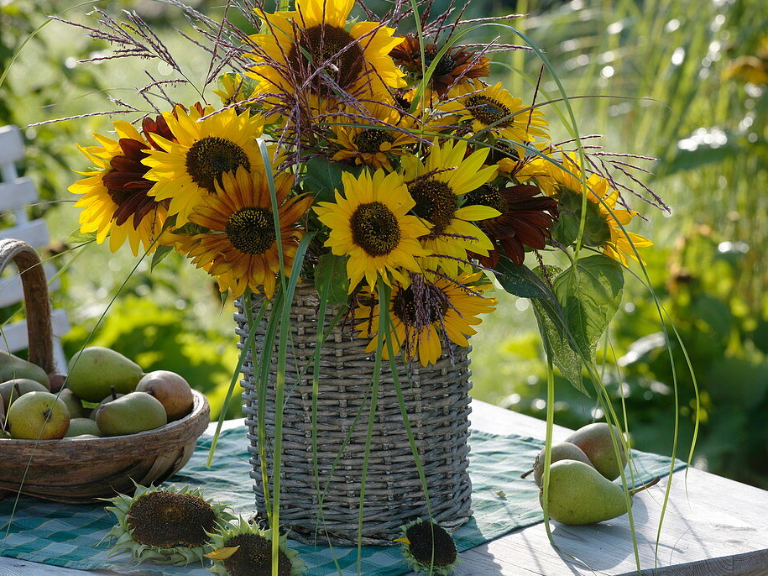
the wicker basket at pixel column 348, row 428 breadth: 0.23 m.
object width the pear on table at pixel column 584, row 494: 0.06 m.
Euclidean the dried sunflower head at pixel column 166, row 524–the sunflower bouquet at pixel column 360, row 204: 0.36 m.
